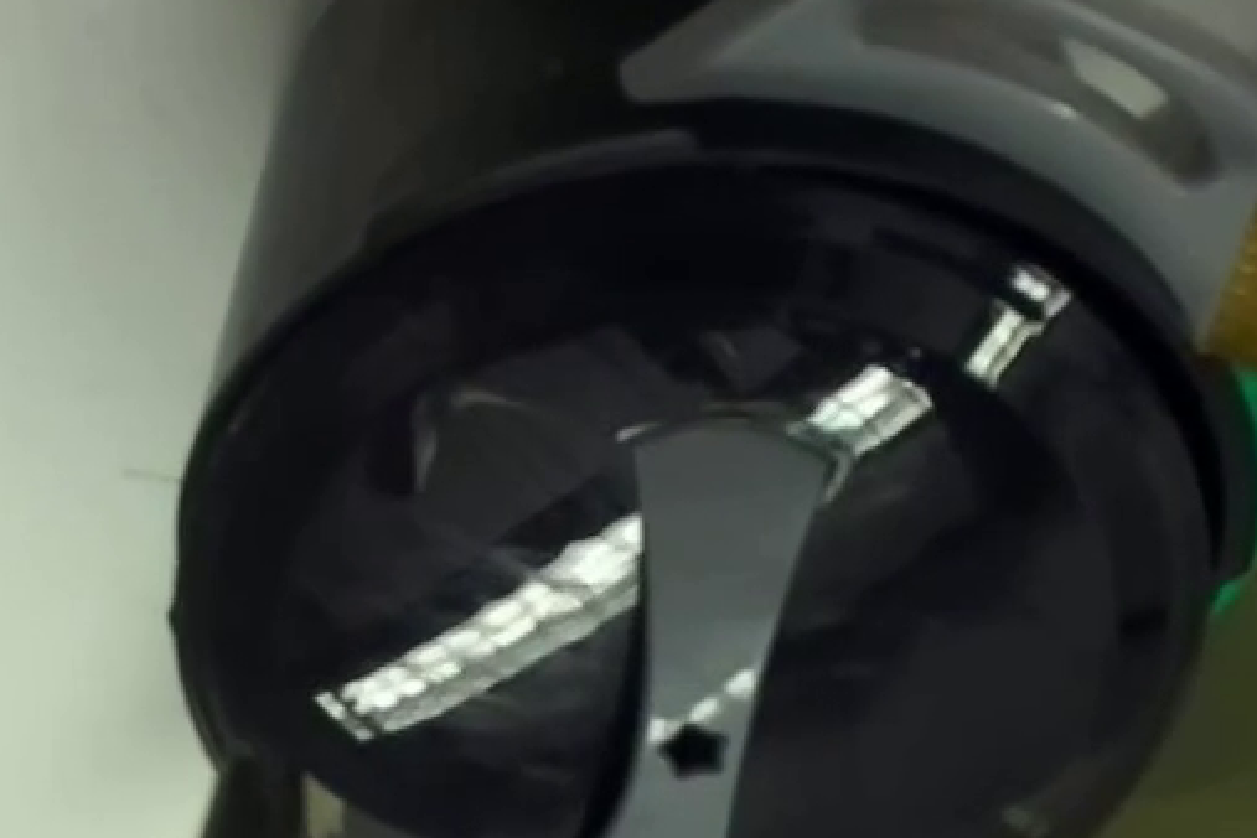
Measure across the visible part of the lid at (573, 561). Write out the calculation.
Physical size: about 10.8 cm
Edges: (186, 498), (1189, 662)
Apparent size = sqrt((1189 - 186)^2 + (662 - 498)^2) = 1016 px
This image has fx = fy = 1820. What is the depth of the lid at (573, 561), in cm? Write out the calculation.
Depth = focal length * physical size / apparent size = 1820 * 10.8 / 1016 = 19.3 cm
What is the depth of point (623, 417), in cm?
17.3
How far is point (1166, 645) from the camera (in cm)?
19.2
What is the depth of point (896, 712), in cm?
19.3
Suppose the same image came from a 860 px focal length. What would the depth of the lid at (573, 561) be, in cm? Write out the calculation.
Depth = focal length * physical size / apparent size = 860 * 10.8 / 1016 = 9.1 cm
